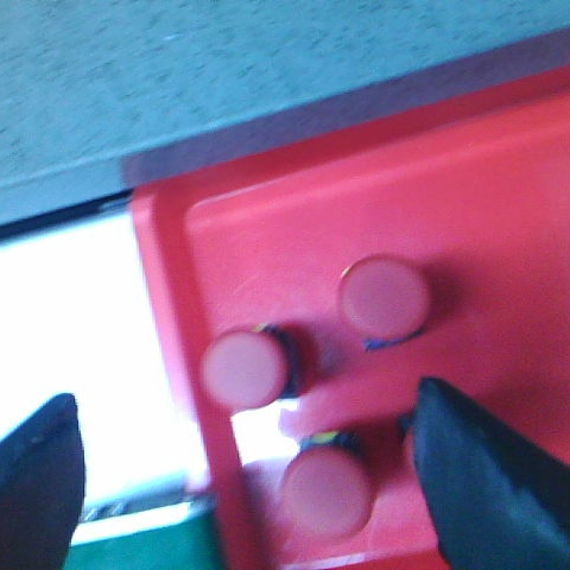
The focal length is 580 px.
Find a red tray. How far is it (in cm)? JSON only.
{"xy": [500, 196], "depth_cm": 30.7}
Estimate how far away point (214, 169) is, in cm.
31.1
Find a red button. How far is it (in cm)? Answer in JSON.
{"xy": [384, 293], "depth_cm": 23.6}
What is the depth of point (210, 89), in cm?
24.9
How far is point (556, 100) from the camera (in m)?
0.305
